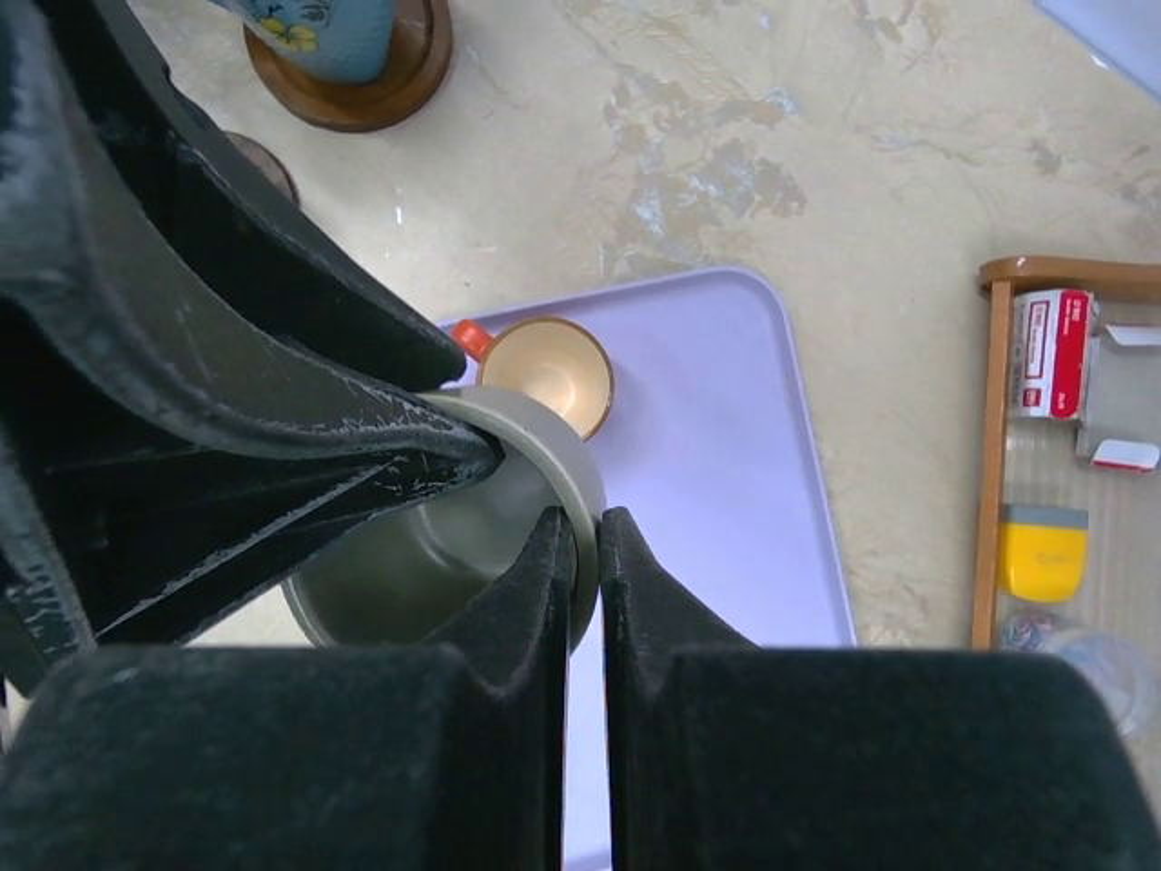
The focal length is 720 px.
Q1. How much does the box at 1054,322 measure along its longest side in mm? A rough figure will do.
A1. 68 mm

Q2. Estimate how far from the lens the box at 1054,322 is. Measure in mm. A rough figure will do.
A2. 374 mm

